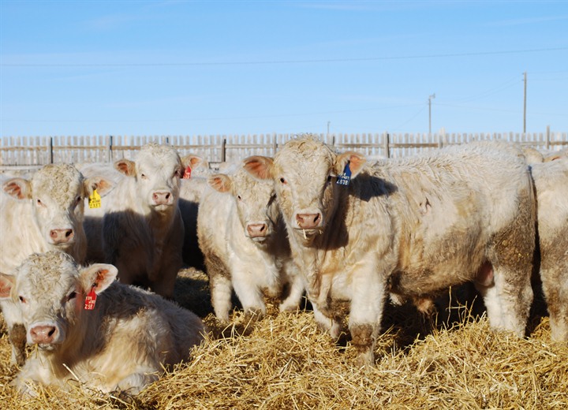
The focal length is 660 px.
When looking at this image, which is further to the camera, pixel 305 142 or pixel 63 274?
pixel 305 142

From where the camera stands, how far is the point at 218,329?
6.32 metres

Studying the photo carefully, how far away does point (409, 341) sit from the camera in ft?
20.0

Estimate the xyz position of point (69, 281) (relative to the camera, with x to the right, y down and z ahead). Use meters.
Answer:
(-1.37, 0.48, 4.22)

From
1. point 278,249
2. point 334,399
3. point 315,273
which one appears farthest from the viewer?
point 278,249

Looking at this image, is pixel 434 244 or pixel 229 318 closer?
pixel 434 244

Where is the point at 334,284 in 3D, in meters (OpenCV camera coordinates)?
(0.38, 0.60, 5.04)

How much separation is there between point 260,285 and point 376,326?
1998 mm

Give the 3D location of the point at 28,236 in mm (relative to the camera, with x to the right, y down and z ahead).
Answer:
(-2477, 302, 6414)

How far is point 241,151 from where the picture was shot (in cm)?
2152

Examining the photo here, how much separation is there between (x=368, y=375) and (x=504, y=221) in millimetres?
1964

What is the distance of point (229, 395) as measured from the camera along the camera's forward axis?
4254 millimetres

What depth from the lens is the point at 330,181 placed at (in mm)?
4965

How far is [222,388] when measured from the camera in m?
4.29

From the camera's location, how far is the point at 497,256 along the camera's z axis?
5.70 meters

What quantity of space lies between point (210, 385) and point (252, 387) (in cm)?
29

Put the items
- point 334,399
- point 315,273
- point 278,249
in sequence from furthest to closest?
point 278,249 → point 315,273 → point 334,399

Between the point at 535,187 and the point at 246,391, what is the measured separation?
3.36m

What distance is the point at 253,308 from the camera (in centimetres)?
654

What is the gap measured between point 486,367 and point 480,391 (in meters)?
0.50

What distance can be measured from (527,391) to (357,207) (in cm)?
174

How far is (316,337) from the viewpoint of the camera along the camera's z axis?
550cm
